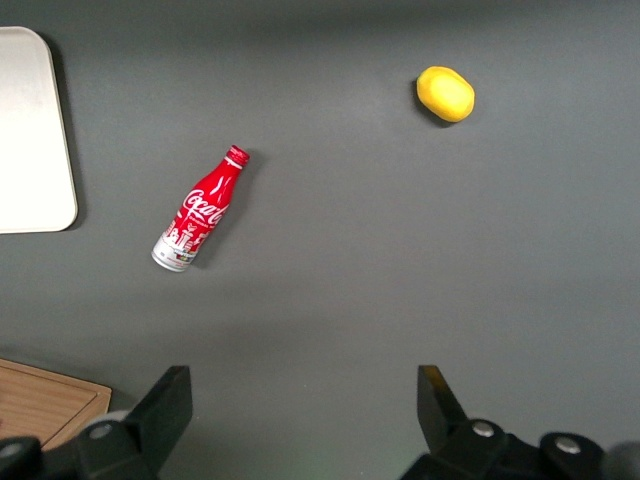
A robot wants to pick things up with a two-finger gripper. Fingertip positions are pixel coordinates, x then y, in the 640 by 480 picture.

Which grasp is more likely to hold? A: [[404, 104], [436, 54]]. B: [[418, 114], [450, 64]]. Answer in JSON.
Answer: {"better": "B", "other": "slips"}

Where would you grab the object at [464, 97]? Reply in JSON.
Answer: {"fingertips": [[425, 118], [460, 72]]}

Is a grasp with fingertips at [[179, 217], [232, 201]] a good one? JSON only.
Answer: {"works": false, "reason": "finger_hits_object"}

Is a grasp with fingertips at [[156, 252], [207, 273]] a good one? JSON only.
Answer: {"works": false, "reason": "off_balance"}

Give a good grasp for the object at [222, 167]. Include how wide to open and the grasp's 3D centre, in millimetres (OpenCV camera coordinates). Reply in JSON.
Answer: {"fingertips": [[184, 192], [227, 222]], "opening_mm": 73, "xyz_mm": [-166, -46, 540]}

